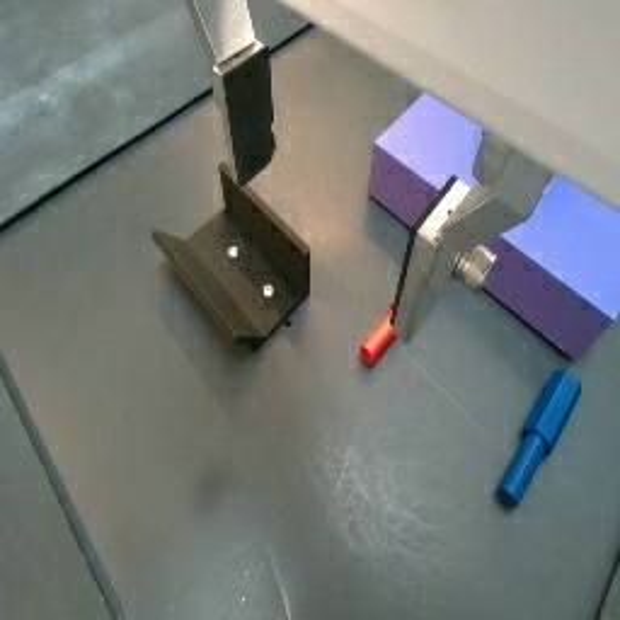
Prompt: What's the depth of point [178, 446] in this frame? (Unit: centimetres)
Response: approx. 29.5 centimetres

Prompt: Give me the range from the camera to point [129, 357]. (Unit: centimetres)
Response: approx. 32.9 centimetres

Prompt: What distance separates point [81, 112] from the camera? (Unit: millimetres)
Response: approx. 421 millimetres

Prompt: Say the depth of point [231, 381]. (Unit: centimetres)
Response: approx. 31.9 centimetres

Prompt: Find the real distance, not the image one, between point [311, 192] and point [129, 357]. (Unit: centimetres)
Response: approx. 22.5 centimetres

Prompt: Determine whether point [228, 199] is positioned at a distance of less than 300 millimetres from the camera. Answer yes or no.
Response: no

